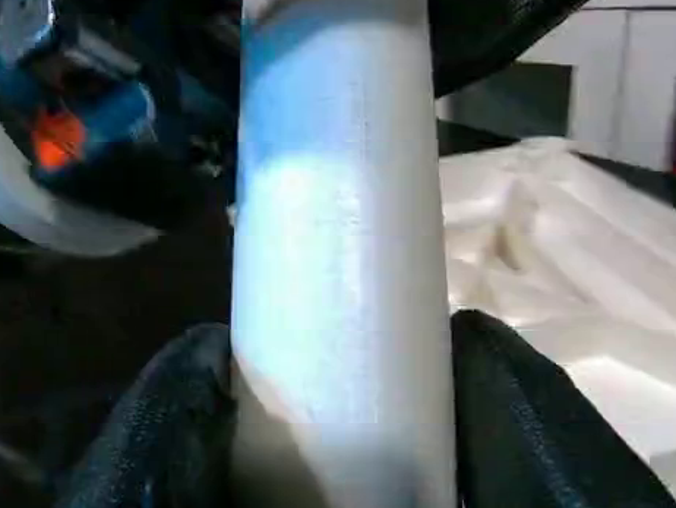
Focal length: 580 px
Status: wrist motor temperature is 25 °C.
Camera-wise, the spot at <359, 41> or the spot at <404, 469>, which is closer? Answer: the spot at <404, 469>
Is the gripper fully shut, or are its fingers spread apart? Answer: The fingers are spread apart, with an object between them.
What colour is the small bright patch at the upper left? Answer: Orange
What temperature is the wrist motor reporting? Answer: The wrist motor is reporting 25 °C.
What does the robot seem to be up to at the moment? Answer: It seems to be holding or handling a smooth, pale, cylinder-like object.
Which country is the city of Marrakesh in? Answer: Marrakesh is in Morocco.
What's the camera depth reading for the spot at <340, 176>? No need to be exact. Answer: 0.10 meters
